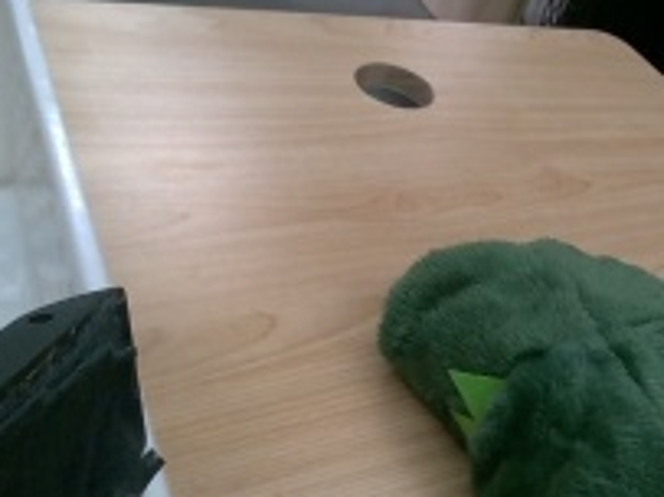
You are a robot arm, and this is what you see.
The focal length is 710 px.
[request] please estimate depth for the plush toy located at (600, 416)
[reply] About 20 centimetres
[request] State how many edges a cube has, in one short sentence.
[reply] A cube has twelve edges.
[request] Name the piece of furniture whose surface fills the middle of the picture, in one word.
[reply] Table
[request] How far back from the lens is the surface at (155, 292)?
[reply] About 28 centimetres
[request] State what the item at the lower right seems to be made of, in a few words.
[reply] Soft, fuzzy plush fabric
[request] How much distance separates the camera from the point located at (67, 201)?
[reply] About 18 centimetres
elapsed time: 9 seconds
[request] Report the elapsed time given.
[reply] 9 seconds
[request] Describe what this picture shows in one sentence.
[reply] A fuzzy dark green plush item with a bright green pointed piece rests on a light wood-grain tabletop with a round hole, with a dark gripper part at the lower left.
